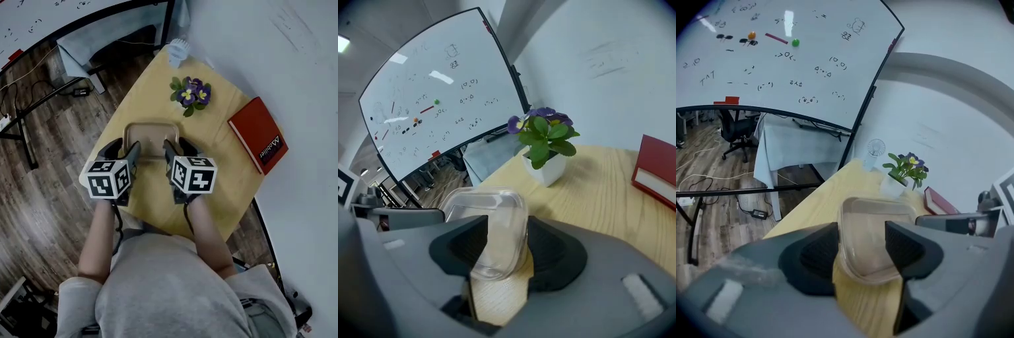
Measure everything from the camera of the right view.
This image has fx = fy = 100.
**Question:** How far does point (830, 82) lie from the point of view of this shot?
**Answer:** 38.2 cm.

**Question:** How far does point (798, 121) lie from the point of view of this shot?
**Answer:** 52.4 cm.

**Question:** How far does point (835, 93) lie from the point of view of this shot?
**Answer:** 42.4 cm.

**Question:** How far does point (823, 195) lie from the point of view of this shot?
**Answer:** 20.9 cm.

**Question:** How far does point (816, 148) lie from the point of view of this shot?
**Answer:** 60.3 cm.

**Question:** How far does point (925, 96) lie from the point of view of this shot?
**Answer:** 41.9 cm.

**Question:** How far is point (921, 89) from where the picture was taken?
**Answer:** 42.5 cm.

